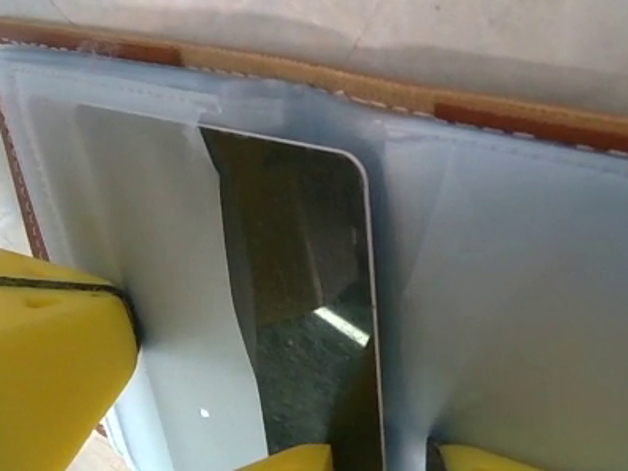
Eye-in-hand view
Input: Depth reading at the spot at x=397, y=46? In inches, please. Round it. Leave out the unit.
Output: 3
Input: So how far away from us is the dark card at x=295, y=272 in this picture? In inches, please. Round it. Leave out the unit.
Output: 3
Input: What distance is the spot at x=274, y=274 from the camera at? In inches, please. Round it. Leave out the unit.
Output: 3
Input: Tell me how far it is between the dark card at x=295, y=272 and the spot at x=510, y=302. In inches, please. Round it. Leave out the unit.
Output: 1
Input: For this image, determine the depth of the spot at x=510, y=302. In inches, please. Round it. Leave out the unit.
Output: 3
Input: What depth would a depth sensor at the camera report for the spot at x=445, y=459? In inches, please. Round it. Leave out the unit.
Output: 3
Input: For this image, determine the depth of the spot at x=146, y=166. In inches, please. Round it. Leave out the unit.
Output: 4
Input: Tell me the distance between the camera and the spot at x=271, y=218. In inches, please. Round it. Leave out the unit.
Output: 3
